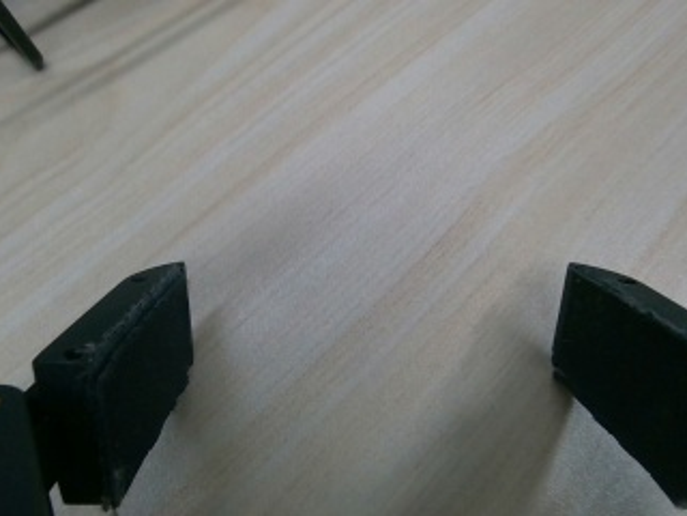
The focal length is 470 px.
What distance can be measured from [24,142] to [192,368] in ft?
0.271

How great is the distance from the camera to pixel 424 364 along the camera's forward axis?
106mm

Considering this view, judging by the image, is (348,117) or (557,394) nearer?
(557,394)

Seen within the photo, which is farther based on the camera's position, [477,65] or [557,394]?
[477,65]

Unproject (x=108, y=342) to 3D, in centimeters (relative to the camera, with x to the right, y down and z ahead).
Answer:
(-3.3, 1.2, 6.3)

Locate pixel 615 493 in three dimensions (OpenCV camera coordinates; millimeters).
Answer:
(56, 48, 96)

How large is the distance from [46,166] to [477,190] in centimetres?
11.7

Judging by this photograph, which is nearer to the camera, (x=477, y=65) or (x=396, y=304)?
(x=396, y=304)

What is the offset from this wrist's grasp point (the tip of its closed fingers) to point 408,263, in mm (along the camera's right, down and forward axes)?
(9, -6, 2)

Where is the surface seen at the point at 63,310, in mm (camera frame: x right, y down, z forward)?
(-67, 13, 109)

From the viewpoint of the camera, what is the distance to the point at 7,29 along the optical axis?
132 millimetres

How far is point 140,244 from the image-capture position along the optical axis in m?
0.116

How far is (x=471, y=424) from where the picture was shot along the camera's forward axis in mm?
101

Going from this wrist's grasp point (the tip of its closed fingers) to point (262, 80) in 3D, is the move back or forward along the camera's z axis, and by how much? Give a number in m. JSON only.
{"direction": "forward", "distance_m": 0.025}

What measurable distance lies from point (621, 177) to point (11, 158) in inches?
6.58

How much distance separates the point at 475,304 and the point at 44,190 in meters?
0.115

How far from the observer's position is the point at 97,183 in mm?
123

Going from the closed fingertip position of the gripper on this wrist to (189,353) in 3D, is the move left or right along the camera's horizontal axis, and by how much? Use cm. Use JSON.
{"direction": "left", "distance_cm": 4.1}

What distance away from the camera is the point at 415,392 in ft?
0.341

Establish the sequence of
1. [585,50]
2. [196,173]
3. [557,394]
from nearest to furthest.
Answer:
[557,394]
[196,173]
[585,50]

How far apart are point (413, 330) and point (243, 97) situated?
0.082m

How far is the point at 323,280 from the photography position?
4.48 inches

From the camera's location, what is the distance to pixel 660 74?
0.143 meters

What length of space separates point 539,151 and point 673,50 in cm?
6.3

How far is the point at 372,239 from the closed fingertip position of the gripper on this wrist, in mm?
13

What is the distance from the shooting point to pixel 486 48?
0.146 meters

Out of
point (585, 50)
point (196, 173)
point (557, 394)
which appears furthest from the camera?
point (585, 50)
